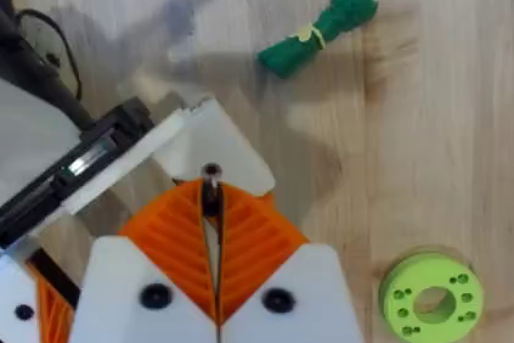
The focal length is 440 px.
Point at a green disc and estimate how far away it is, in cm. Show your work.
Position in the image: (428, 270)
Opposite edges: (397, 334), (466, 265)
Size in the image = √((466 - 397)² + (334 - 265)²) = 98 px
Physical size ≈ 8.7 cm
Depth = focal length × physical size / size in the image = 440 × 8.7 / 98 = 39.1 cm
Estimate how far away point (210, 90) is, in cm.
38.4
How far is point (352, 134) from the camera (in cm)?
38.8
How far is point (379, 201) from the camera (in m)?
0.40
